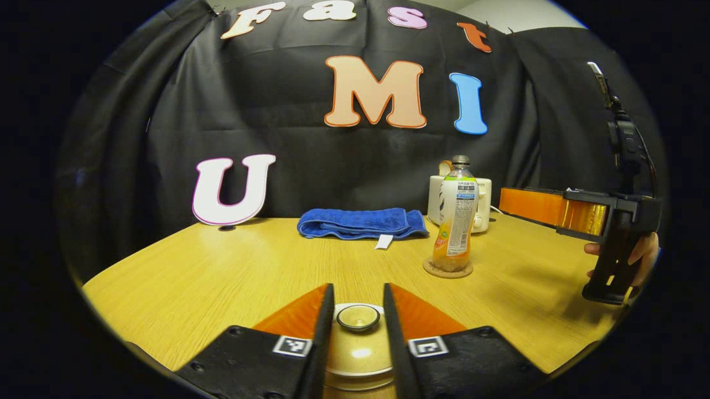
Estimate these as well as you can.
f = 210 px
Prompt: Please give distance of the bottle located at (455, 219) from the spot at (449, 89).
Response: 69.7 cm.

Prompt: Work out whether the spot at (314, 233) or the bottle located at (455, 219) is the more distant one.
Response: The spot at (314, 233).

Prompt: Please determine how far apart the spot at (473, 158) and the spot at (215, 260) are.
Response: 93.3 cm.

Prompt: So how far away from us is the spot at (473, 158) in this picture?
Response: 74.7 cm.

Prompt: How far back from the lens is the spot at (465, 255)?
Response: 30.7 cm.

Prompt: Report the depth value at the spot at (449, 89).
Response: 67.1 cm.

Prompt: Looking at this photo, what's the depth of the spot at (186, 166)?
Response: 59.6 cm.

Prompt: Depth-wise, which is further back, the spot at (215, 260) or the spot at (200, 222)?
Response: The spot at (200, 222).

